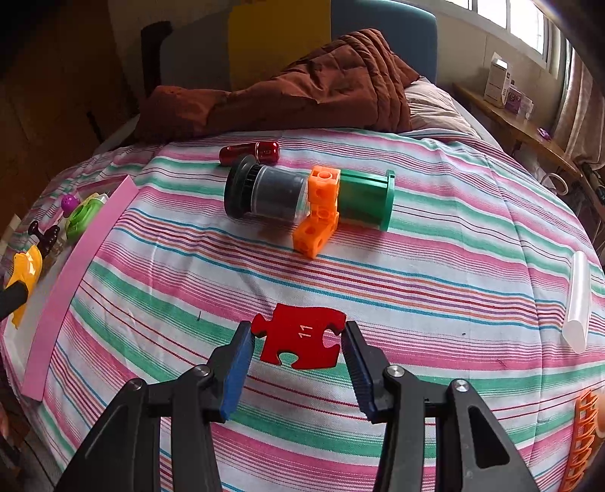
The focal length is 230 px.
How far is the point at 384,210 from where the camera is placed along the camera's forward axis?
0.545 ft

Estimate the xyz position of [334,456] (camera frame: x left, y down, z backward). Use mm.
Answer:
(-21, 112, -99)

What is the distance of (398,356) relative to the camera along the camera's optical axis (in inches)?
5.24

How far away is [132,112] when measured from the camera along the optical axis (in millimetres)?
950

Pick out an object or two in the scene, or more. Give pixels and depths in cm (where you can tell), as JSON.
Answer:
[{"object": "black-capped jar", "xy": [265, 192], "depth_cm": 16.7}, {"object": "brown quilt", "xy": [303, 90], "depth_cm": 27.8}, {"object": "red capsule", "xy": [250, 151]}, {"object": "orange block", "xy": [320, 211], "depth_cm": 16.5}, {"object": "translucent white tube", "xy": [577, 303]}, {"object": "green cylinder", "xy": [365, 198], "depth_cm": 18.4}]

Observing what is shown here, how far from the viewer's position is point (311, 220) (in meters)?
0.17

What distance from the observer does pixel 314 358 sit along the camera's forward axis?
0.10 m

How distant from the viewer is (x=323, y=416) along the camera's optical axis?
11.5 centimetres

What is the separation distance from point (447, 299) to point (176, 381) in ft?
0.60

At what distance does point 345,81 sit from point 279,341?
0.38m

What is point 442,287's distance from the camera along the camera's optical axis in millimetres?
159

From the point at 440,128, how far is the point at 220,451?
513mm

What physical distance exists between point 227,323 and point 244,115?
292 millimetres

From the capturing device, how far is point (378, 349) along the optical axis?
0.09 metres

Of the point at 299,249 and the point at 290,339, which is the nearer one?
the point at 290,339

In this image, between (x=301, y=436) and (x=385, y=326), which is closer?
(x=301, y=436)

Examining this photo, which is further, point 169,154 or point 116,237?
point 169,154

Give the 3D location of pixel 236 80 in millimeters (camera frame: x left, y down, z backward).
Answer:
(230, -685, -649)
